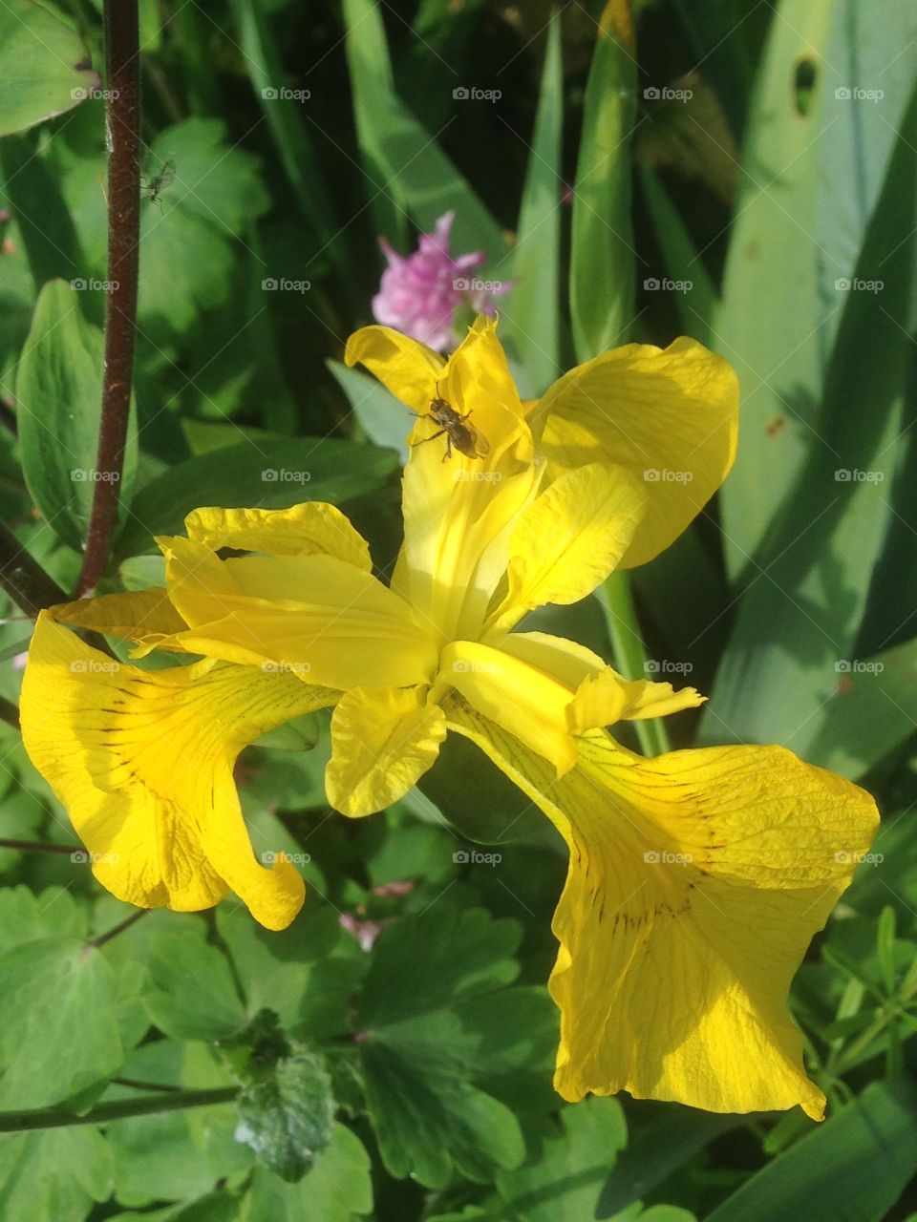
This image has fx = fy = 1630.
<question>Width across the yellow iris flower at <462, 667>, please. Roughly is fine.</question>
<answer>78mm</answer>
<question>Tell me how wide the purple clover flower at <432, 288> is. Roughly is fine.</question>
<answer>18mm</answer>
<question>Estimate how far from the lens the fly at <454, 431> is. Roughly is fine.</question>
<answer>181mm</answer>
